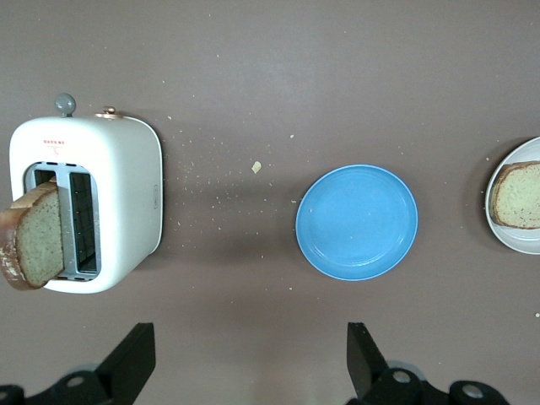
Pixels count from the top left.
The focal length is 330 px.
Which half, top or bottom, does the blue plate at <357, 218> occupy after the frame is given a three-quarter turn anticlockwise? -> Bottom.
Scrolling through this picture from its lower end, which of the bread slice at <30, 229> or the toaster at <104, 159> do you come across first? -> The bread slice.
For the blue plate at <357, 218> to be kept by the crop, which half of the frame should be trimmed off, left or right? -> Left.
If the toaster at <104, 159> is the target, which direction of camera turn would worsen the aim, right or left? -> Right.
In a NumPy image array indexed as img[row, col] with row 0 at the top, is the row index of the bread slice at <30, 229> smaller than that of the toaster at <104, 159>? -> No.
